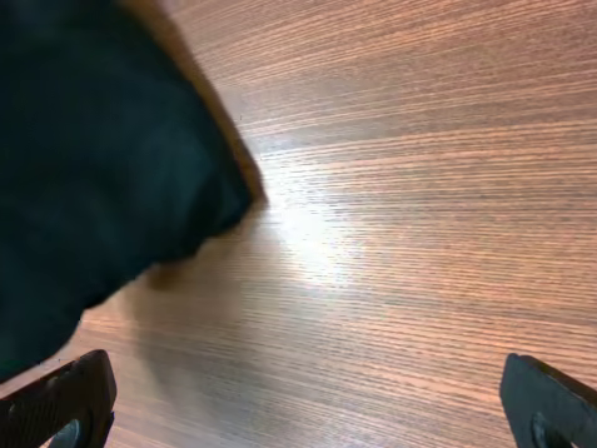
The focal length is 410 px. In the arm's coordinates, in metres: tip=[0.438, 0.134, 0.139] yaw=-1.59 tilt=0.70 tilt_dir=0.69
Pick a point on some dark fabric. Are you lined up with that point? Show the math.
Dark fabric: pixel (83, 185)
Going straight down, the gripper lands at: (445, 306)
Offset right in the image ≈ -0.227 m
Offset up in the image ≈ 0.075 m
Image right, in the arm's axes = (cos(yaw), sin(yaw)) = (cos(-1.59), sin(-1.59)) = (-0.019, -1.000)
Image up, in the arm's axes = (-sin(yaw), cos(yaw)) = (1.000, -0.019)
Move = offset right × image right + offset up × image up = -0.227 × (-0.019, -1.000) + 0.075 × (1.000, -0.019) = (0.079, 0.226) m
Goal = tip + move = (0.438, 0.134) + (0.079, 0.226) = (0.517, 0.360) m
Length of the move = √(0.079² + 0.226²) = 0.239 m
Lined up (within 0.02 m)? 0.239 ≥ 0.02, so no
